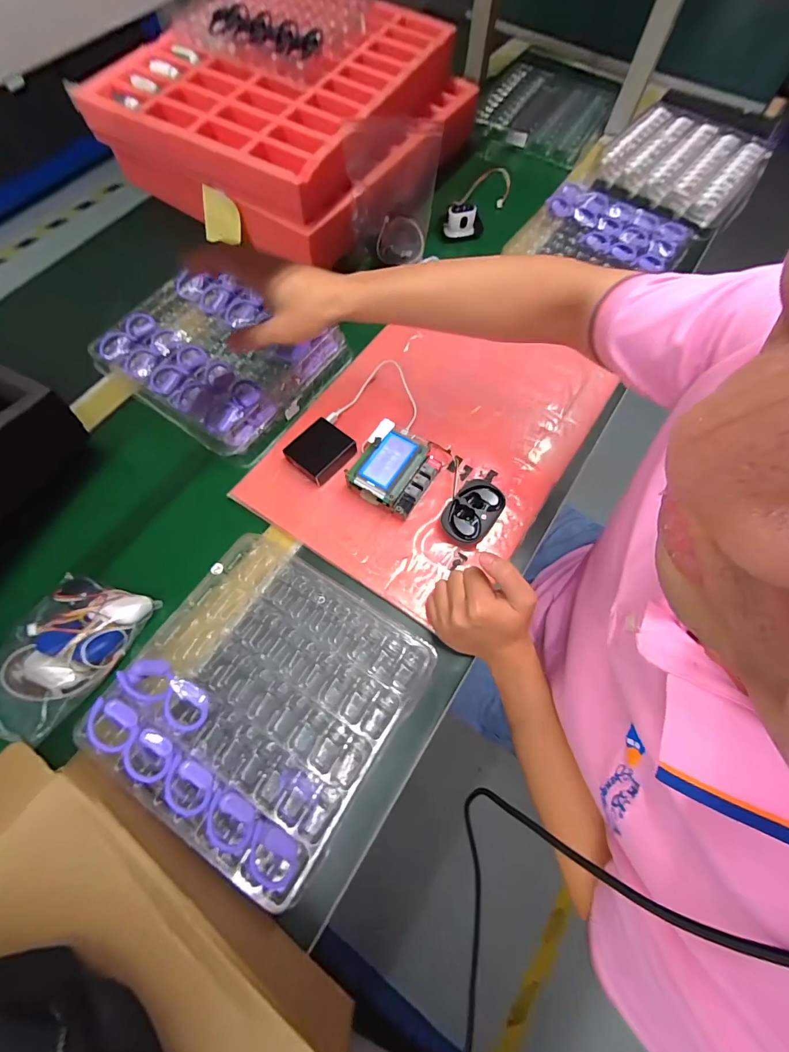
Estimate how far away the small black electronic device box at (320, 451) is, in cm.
53.5
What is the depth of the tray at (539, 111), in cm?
88.5
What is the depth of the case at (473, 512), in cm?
50.4
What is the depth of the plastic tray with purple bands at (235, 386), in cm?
57.7
